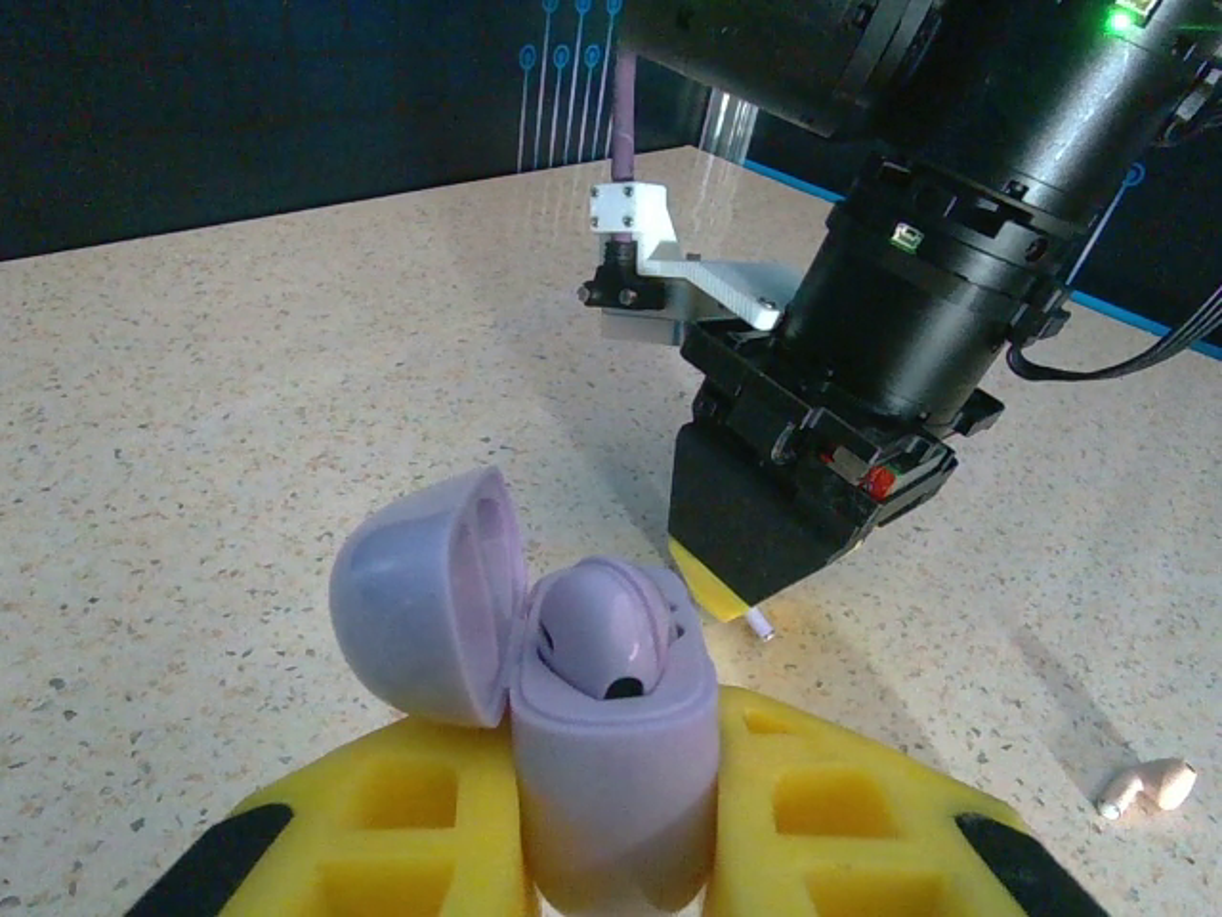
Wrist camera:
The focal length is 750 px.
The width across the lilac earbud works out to 0.5 inches.
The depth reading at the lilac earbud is 2.7 inches.
